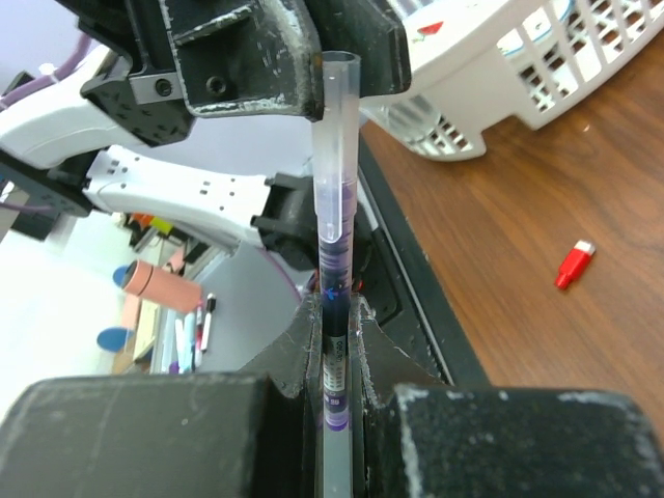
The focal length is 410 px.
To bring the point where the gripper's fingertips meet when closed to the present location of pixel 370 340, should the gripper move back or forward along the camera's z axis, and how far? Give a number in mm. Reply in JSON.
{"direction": "back", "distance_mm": 50}

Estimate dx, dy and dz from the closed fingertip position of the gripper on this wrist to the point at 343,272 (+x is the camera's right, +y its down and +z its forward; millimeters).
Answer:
(2, -13, -29)

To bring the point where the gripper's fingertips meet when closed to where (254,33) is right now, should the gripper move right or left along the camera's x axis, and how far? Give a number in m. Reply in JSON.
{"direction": "left", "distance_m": 0.019}

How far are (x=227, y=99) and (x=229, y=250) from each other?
2.259ft

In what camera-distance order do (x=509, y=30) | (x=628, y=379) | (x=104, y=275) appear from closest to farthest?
(x=628, y=379), (x=509, y=30), (x=104, y=275)

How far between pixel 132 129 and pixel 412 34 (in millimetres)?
379

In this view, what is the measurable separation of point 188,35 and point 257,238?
12.00 inches

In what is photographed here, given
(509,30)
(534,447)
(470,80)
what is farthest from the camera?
(470,80)

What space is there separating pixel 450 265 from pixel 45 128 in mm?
383

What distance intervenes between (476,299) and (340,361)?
276 mm

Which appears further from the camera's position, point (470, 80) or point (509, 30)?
point (470, 80)

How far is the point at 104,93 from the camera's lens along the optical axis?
252 mm

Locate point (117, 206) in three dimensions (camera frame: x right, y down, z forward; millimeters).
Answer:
(-242, -53, 441)

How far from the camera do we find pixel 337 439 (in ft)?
1.365

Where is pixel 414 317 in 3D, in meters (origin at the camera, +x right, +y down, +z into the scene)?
(0.076, 0.064, 0.420)

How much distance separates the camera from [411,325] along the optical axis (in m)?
0.419

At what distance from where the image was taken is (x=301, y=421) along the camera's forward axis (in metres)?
0.048

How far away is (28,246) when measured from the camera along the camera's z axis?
2392 mm

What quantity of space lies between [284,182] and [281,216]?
0.122 feet

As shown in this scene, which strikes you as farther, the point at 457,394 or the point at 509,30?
the point at 509,30

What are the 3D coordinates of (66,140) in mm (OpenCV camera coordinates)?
(-232, -98, 342)

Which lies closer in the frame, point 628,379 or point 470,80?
point 628,379

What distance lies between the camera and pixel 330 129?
9.5cm

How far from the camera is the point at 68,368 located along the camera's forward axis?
2.227 m

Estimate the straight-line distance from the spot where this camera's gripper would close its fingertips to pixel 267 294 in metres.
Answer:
0.504

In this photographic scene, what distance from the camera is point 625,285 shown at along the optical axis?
0.974 ft

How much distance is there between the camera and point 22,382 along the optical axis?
6.813 ft
